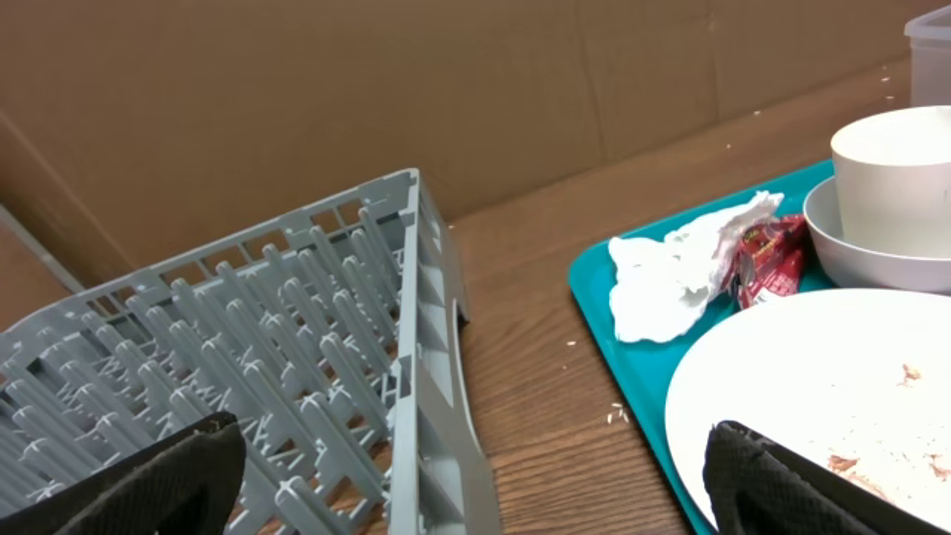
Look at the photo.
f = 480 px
Q: How much approach distance remains between the fingertips and the grey bowl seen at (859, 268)? Reply in plain English.
A: Along the tool axis, the grey bowl sits beyond the tool tip by 17.9 cm.
Q: How far does the small white cup sit from the gripper fingertips? Reply in plain English.
A: The separation between the fingertips and the small white cup measures 31.2 cm.
Q: Before grasping the grey bowl, should you move the gripper right? Return a boolean.
A: True
